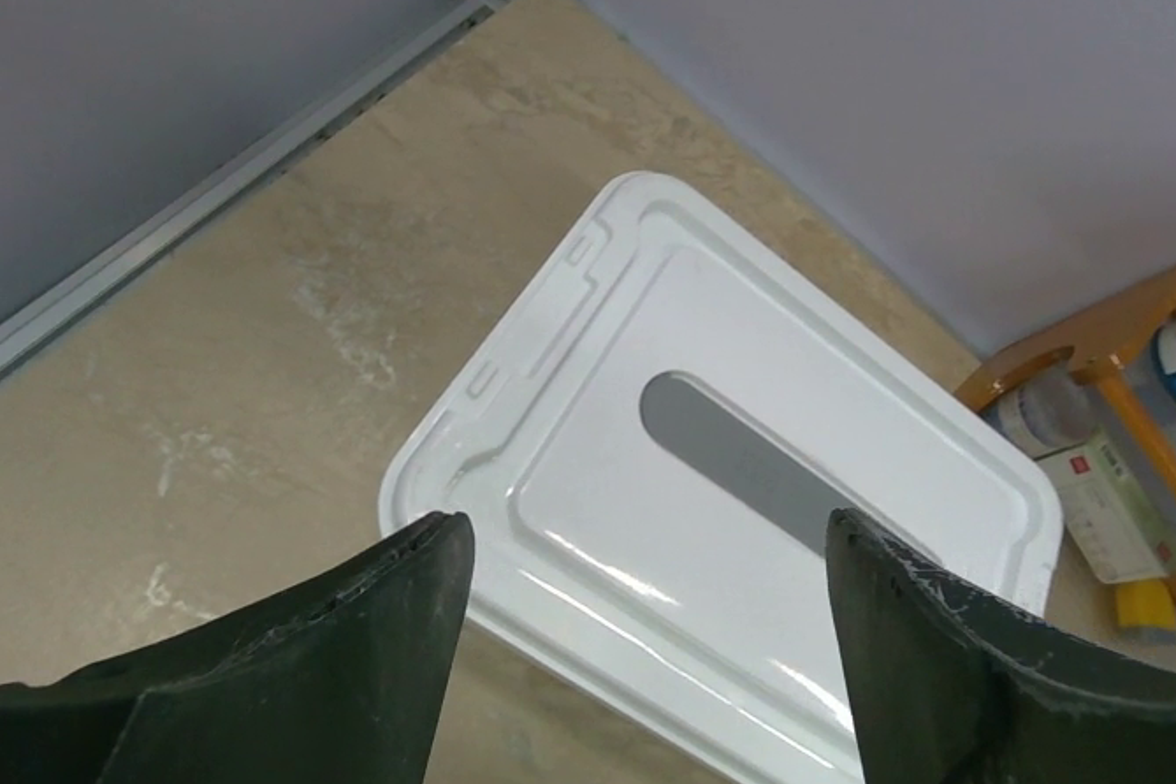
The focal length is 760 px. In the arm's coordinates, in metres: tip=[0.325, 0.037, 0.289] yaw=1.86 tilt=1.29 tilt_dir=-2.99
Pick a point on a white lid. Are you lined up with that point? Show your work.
White lid: at (646, 584)
Going straight down, the gripper lands at: (502, 604)
Gap right in the picture ≈ 0.050 m
Gap up in the picture ≈ 0.011 m
Picture right, in the arm's axes = (cos(yaw), sin(yaw)) = (cos(1.86), sin(1.86)) = (-0.285, 0.958)
Picture up, in the arm's axes = (-sin(yaw), cos(yaw)) = (-0.958, -0.285)
Move = gap right · picture right + gap up · picture up = 0.050 · (-0.285, 0.958) + 0.011 · (-0.958, -0.285) = (-0.025, 0.045) m
Target = tip + move = (0.325, 0.037) + (-0.025, 0.045) = (0.300, 0.082) m
Distance to move = √((-0.025)² + 0.045²) = 0.051 m
Lined up (within 0.02 m)? 0.051 ≥ 0.02, so no
